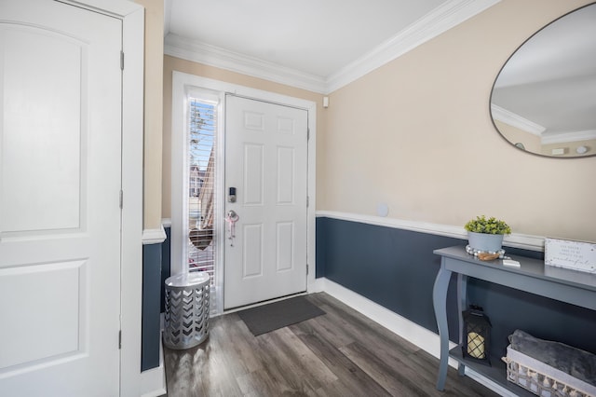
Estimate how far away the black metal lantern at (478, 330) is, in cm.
148.5
